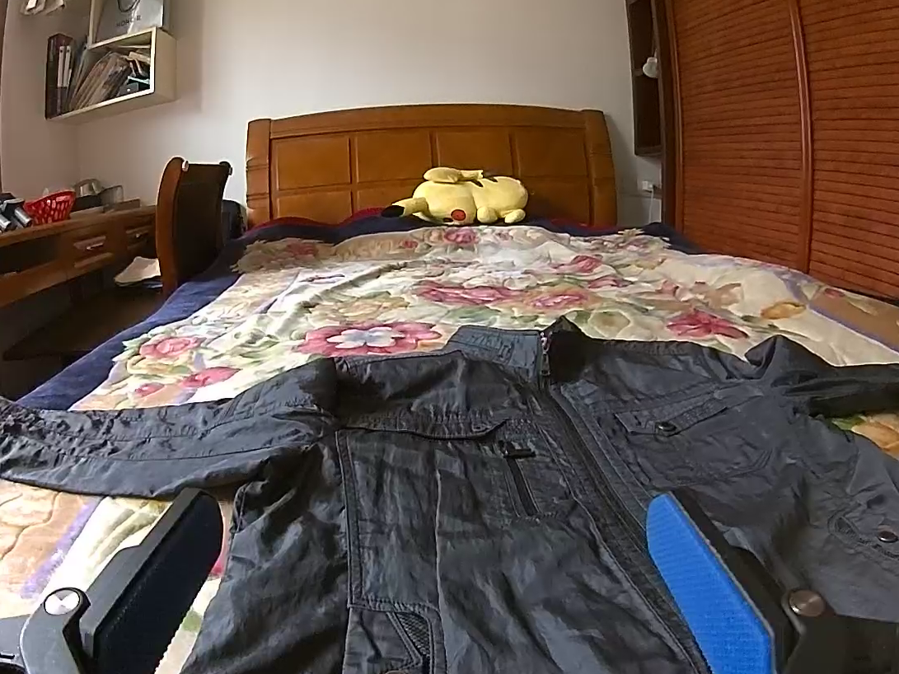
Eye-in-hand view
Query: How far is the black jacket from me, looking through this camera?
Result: 20.5 centimeters
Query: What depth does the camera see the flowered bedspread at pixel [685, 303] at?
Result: 82.7 centimeters
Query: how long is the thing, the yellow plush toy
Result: 38.1 centimeters
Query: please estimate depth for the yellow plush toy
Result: 163.1 centimeters
